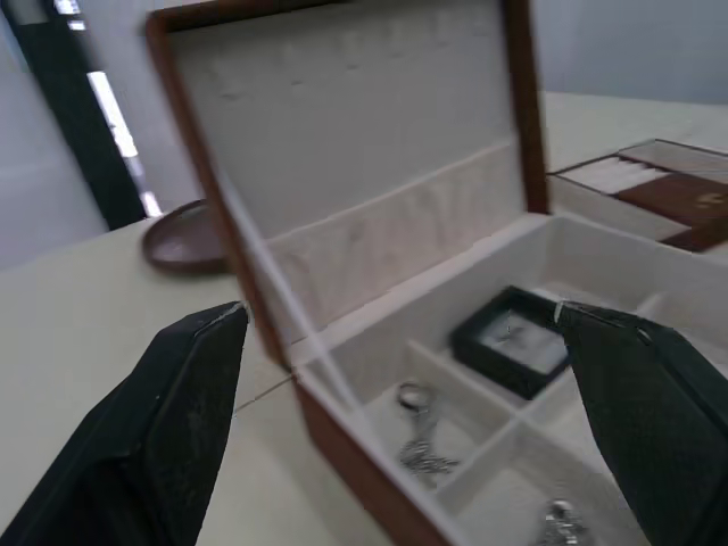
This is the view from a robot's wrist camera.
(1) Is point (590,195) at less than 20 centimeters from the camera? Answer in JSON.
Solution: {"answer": false}
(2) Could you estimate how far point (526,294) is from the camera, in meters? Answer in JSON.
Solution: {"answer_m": 0.307}
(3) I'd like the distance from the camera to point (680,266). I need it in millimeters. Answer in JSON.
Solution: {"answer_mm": 263}
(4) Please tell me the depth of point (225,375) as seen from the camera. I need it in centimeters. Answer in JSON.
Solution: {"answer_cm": 8.5}
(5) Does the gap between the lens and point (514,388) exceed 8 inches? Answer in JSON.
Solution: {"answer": true}
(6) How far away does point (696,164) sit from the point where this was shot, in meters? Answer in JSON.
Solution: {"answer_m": 0.438}
